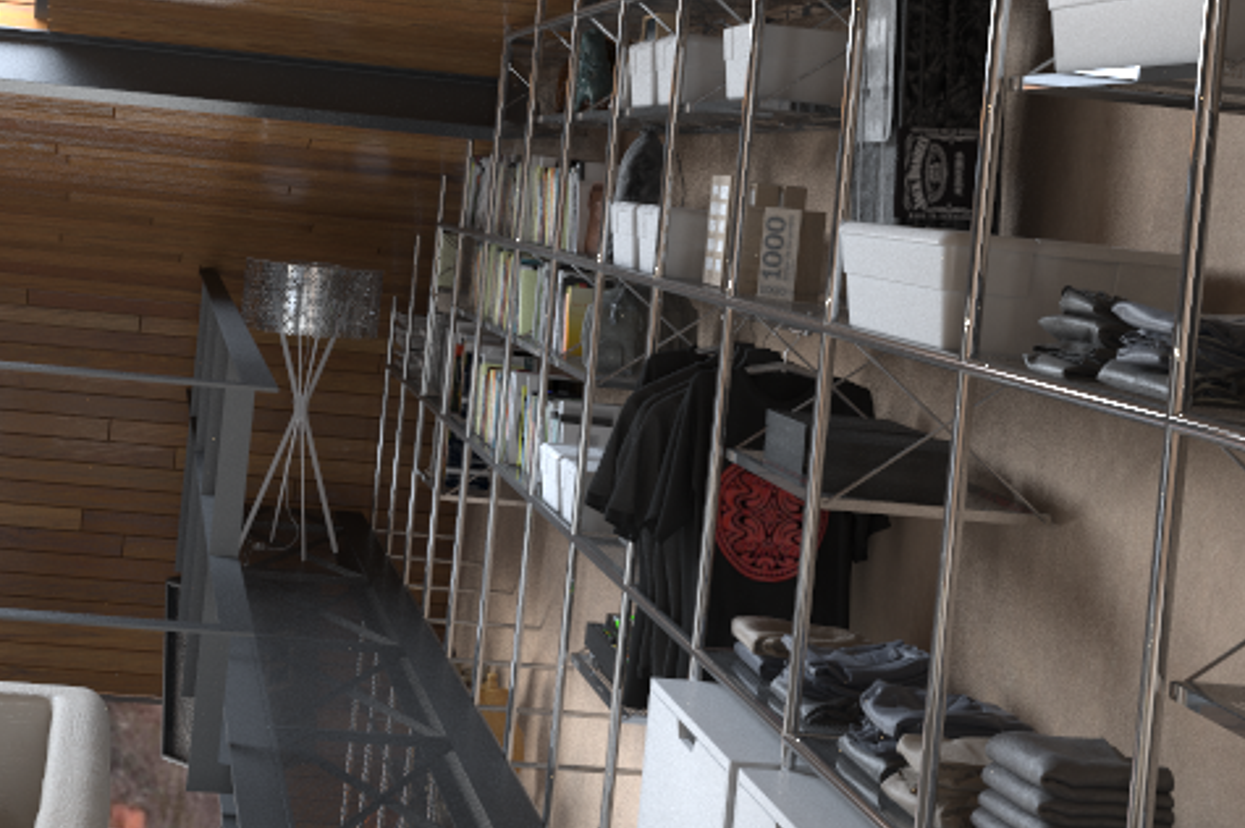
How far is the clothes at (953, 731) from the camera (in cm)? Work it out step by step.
Opposite edges: (843, 738), (1009, 726)
Actual size: about 22.3 cm
Apparent size = sqrt((1009 - 843)^2 + (738 - 726)^2) = 166 px
Focal length: about 2320 px
Distance from the camera = focal length * actual size / apparent size = 2320 * 22.3 / 166 = 311.7 cm
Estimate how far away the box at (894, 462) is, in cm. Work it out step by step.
Opposite edges: (822, 457), (951, 468)
Actual size: about 19.1 cm
Apparent size = sqrt((951 - 822)^2 + (468 - 457)^2) = 129 px
Distance from the camera = focal length * actual size / apparent size = 2320 * 19.1 / 129 = 343.5 cm
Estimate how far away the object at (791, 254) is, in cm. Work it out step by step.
Opposite edges: (791, 207), (791, 302)
Actual size: about 16.3 cm
Apparent size = 302 - 207 = 95 px
Distance from the camera = focal length * actual size / apparent size = 2320 * 16.3 / 95 = 398.1 cm
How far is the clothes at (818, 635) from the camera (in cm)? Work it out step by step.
Opposite edges: (732, 633), (855, 633)
Actual size: about 19.7 cm
Apparent size = 855 - 732 = 123 px
Distance from the camera = focal length * actual size / apparent size = 2320 * 19.7 / 123 = 371.6 cm
